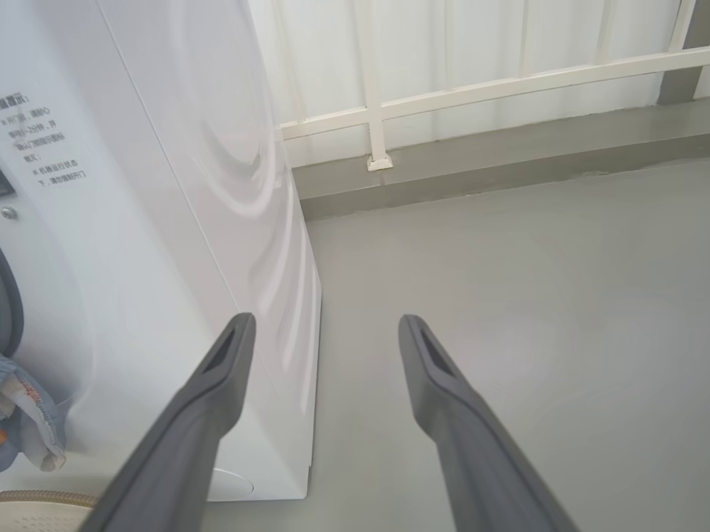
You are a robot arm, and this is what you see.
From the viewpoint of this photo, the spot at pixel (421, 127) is 1.087 m away.
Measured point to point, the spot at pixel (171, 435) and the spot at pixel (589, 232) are 0.913 m apart.
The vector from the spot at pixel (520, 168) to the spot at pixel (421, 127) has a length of 0.300 m.
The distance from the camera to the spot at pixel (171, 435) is 0.061 m.
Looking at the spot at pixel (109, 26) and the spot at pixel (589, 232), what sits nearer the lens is the spot at pixel (109, 26).
